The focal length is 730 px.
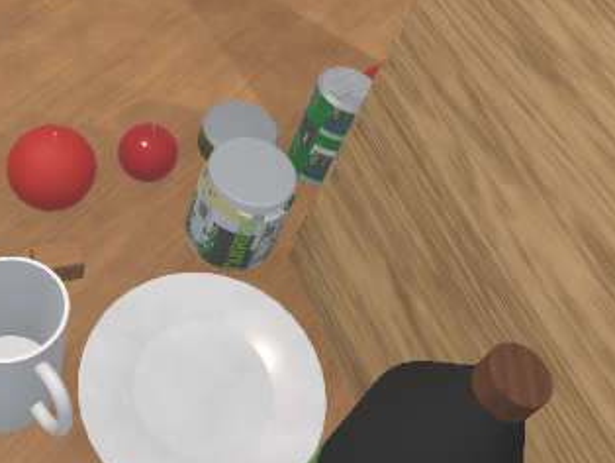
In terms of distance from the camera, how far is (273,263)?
2.344 feet

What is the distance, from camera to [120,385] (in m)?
0.59

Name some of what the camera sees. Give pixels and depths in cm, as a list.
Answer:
- can (326, 122): 71.7 cm
- plate (200, 395): 61.1 cm
- block (61, 257): 61.6 cm

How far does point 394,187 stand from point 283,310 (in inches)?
7.22

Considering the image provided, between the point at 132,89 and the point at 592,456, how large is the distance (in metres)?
0.58

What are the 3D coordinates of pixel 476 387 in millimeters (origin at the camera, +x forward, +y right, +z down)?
(338, 74, 67)

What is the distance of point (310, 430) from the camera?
614 millimetres

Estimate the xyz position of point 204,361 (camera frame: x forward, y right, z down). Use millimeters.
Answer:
(629, -88, 109)

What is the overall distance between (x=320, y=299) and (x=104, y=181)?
24.0 centimetres

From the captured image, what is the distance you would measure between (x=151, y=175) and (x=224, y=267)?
113mm

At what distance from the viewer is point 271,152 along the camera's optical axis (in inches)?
25.94

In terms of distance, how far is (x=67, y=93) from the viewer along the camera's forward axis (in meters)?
0.76

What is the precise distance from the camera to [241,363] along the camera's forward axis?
2.095ft

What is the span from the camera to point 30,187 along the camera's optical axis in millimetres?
619

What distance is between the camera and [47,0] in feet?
2.74
